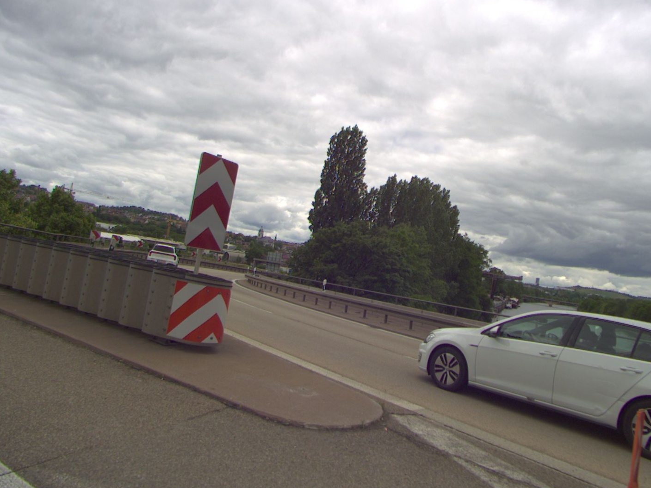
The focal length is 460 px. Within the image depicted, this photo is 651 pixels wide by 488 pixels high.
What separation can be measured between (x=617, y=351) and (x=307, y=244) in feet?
118

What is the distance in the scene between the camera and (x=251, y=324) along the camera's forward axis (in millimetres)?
10550

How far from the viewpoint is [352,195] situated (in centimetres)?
4809

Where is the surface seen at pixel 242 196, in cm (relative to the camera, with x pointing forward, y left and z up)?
(637, 113, 62)

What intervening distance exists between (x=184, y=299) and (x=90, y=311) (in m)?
1.92

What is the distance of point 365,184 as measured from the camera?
49069 millimetres

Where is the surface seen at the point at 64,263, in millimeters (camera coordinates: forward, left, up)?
(7344, 4017, -299)

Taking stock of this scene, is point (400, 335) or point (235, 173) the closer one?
point (235, 173)

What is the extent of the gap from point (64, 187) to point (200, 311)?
3974cm

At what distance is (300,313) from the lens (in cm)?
1687

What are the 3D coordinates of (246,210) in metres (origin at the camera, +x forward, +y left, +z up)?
(6.34, 1.06, 0.44)

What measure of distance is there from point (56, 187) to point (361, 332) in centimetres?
3537

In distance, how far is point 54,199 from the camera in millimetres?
39277

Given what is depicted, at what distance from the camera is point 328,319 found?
1634 centimetres

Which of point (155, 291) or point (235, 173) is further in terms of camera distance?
point (235, 173)

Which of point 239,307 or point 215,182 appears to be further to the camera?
point 239,307

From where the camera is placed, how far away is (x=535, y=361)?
18.5ft

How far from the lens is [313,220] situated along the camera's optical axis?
48461mm

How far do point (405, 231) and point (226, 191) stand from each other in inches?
1841

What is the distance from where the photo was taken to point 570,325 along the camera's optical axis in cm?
566

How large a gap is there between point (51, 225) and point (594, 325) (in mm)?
40134

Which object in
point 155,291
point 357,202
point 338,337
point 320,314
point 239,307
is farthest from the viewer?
point 357,202

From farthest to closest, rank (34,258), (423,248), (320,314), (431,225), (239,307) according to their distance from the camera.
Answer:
(431,225) → (423,248) → (320,314) → (239,307) → (34,258)
